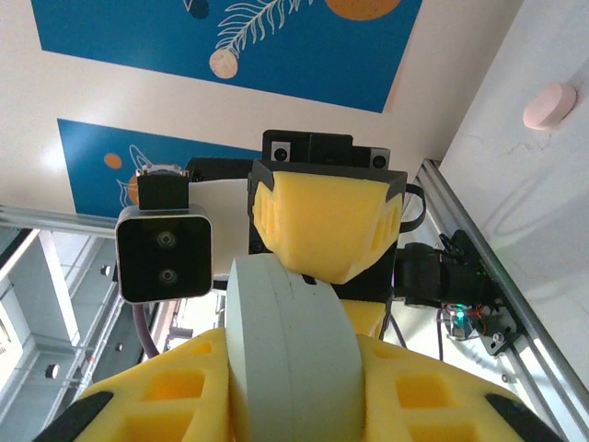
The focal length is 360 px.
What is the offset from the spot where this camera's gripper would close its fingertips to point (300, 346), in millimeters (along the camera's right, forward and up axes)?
(0, -18, 7)

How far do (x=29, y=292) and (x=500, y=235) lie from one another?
460.2 cm

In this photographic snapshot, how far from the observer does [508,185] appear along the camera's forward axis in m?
0.514

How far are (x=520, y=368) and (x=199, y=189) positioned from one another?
47.3 cm

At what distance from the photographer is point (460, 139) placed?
646mm

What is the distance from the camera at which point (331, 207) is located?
0.097m

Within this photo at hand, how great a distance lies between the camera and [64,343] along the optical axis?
14.180 ft

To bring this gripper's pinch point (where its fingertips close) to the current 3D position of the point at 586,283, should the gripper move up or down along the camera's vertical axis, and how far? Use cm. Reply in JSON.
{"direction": "down", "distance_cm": 3.2}

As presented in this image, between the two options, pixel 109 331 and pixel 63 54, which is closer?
pixel 63 54

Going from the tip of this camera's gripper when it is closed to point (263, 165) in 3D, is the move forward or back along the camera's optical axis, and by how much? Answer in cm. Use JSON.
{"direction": "forward", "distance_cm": 3.4}

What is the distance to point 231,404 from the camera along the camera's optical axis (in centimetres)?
7.5

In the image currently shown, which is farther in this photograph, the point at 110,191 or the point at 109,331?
the point at 109,331

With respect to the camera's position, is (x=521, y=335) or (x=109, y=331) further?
(x=109, y=331)

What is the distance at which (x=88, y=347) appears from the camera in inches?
171.24

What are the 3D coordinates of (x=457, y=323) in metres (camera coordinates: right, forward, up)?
(0.257, 0.559, -0.160)

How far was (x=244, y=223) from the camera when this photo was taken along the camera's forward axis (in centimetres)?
18.4

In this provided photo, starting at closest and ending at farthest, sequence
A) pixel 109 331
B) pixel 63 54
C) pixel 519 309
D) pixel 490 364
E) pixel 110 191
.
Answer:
pixel 519 309 → pixel 490 364 → pixel 63 54 → pixel 110 191 → pixel 109 331

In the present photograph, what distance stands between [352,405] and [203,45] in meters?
0.661

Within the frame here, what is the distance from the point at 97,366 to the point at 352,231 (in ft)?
17.003

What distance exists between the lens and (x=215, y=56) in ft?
2.060

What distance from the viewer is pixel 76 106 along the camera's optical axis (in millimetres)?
678

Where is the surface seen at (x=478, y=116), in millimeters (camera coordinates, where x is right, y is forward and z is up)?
(311, 603, 176)

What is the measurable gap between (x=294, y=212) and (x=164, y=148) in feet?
2.312

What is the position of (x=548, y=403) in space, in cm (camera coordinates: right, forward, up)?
(28.9, 40.6, -20.7)

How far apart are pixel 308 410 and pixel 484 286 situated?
1.728 ft

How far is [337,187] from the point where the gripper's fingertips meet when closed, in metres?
0.045

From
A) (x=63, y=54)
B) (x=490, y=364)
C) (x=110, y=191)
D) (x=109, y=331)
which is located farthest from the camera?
(x=109, y=331)
